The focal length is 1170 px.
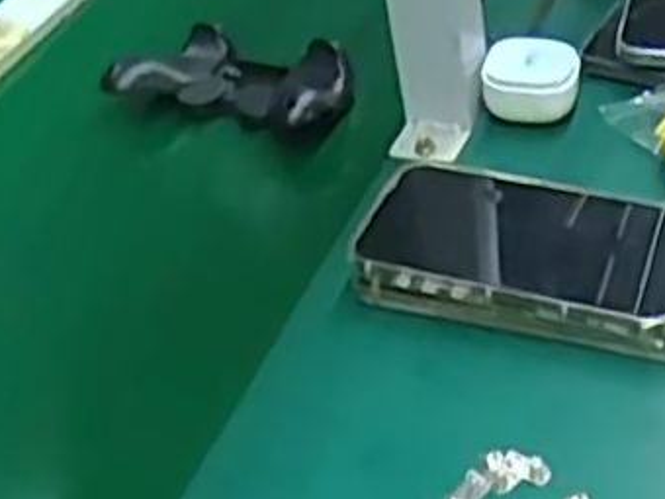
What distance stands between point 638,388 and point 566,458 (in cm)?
5.1

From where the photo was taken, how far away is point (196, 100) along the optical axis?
763 millimetres

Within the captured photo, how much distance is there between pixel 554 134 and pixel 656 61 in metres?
0.074

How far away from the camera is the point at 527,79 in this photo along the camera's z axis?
662 mm

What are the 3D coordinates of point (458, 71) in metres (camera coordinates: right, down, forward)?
(0.071, -0.100, 0.658)

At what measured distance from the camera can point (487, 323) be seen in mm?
547

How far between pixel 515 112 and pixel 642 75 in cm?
8.3

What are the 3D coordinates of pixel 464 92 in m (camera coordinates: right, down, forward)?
(0.075, -0.089, 0.665)

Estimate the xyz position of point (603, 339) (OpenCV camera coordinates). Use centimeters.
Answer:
(12.1, 4.1, 51.7)

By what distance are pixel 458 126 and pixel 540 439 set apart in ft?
0.793

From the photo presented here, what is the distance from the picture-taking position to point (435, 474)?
49.2 cm

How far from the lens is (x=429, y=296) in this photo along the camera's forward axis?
550 mm

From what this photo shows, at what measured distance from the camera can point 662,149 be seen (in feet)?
2.008

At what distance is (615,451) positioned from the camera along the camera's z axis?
0.481 metres

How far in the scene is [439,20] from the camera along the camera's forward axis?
64.4 centimetres

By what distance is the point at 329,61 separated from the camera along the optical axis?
2.454ft
